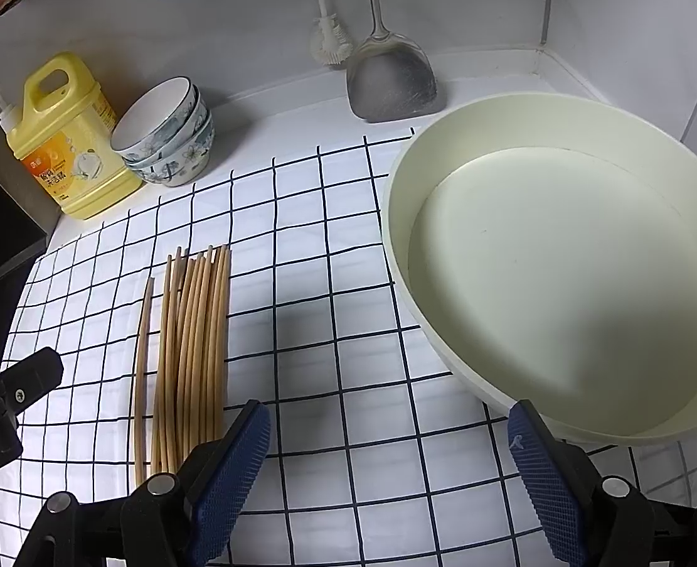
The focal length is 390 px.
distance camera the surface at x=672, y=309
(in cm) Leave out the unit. 20.7
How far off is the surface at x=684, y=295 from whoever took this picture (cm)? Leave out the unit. 21.0
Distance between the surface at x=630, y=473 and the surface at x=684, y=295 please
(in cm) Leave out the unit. 14.2
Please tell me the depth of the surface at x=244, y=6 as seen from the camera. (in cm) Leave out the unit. 34.3
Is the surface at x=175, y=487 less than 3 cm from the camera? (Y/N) N
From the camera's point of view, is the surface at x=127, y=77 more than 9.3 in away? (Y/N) Y
